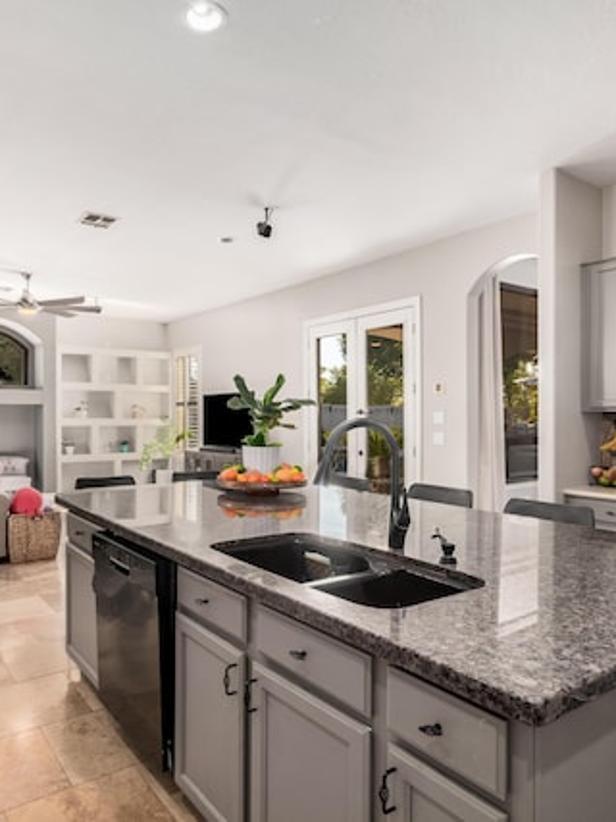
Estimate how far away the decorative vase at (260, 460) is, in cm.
481.6
